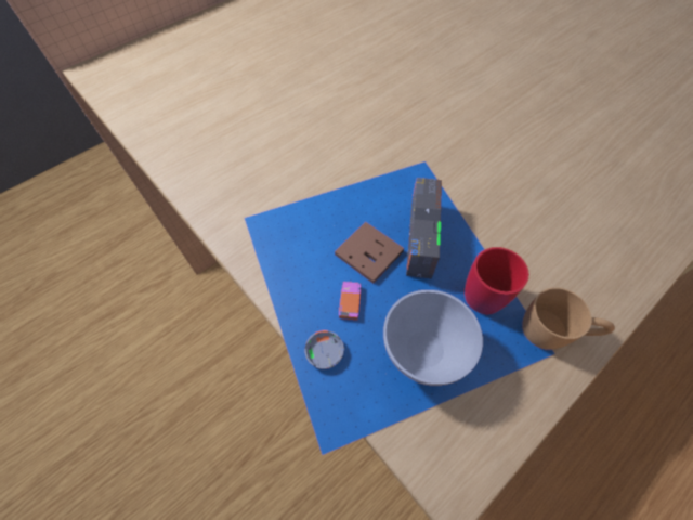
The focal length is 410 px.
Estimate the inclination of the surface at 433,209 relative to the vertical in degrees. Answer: 90 degrees
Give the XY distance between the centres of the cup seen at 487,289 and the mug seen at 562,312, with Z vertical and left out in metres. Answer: 0.090 m
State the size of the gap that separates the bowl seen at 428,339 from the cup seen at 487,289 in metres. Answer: 0.029 m
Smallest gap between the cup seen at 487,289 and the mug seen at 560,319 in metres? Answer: 0.020 m
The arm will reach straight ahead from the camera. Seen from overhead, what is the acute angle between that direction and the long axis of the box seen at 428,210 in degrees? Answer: 9 degrees
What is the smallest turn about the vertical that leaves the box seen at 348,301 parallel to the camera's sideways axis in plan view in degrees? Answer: 84 degrees
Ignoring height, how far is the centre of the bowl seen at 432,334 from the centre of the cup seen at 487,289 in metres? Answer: 0.124 m
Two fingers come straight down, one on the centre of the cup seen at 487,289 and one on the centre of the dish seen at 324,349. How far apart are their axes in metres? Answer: 0.245 m
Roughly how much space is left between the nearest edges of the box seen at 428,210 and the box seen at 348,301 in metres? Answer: 0.070 m
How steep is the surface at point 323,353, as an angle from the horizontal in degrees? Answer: 0 degrees
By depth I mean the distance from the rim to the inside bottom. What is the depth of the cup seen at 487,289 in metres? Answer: 0.078 m
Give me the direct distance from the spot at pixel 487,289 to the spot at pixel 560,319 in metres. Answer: 0.141 m
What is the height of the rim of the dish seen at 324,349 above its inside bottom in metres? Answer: 0.010 m
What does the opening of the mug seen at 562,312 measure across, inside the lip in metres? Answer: 0.067 m
